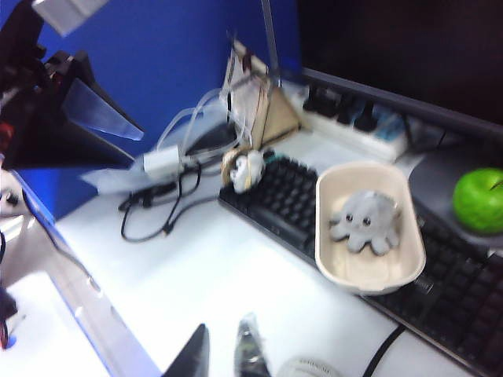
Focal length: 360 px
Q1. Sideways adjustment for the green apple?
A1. That's 270 mm right.

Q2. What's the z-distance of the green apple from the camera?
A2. Estimated at 433 mm.

